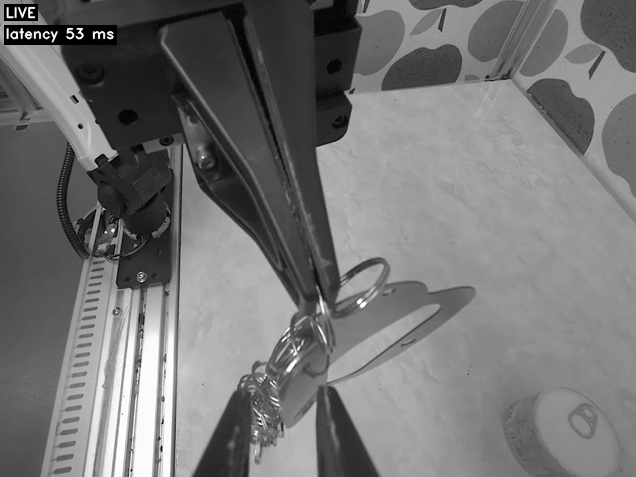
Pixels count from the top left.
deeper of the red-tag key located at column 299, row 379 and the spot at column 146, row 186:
the spot at column 146, row 186
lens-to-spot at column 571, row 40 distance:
68.4 cm
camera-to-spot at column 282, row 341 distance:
10.6 cm
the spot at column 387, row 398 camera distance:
42.8 cm
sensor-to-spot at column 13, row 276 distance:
44.8 cm
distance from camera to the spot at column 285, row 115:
9.2 cm
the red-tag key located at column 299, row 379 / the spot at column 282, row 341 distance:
1.2 cm
